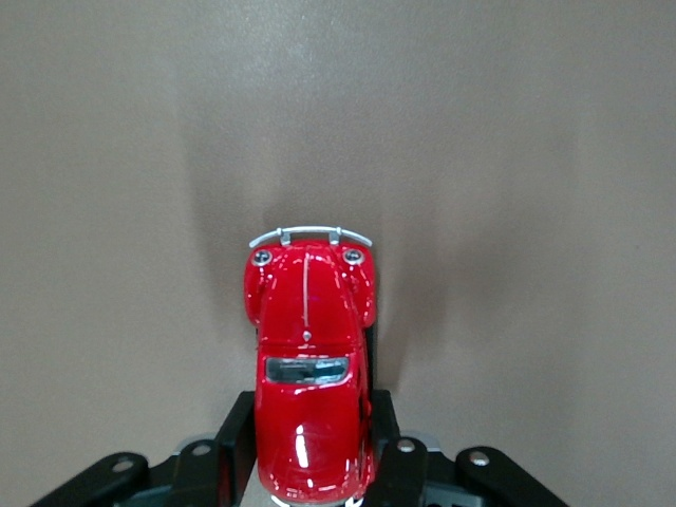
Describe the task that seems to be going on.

A gripper seems to be grasping or holding a small red toy car.

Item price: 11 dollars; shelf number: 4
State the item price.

The item price is 11 dollars.

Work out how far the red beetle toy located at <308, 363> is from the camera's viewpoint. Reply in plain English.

Close to 13.1 cm.

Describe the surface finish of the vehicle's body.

It is smooth and glossy, with bright reflections on it.

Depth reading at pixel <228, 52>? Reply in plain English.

Pixel <228, 52> sits about 14.2 cm away.

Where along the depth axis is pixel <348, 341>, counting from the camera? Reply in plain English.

The camera is 13.4 cm from pixel <348, 341>.

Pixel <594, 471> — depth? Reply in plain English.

The camera is 17.0 cm from pixel <594, 471>.

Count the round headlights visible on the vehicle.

Two headlights.

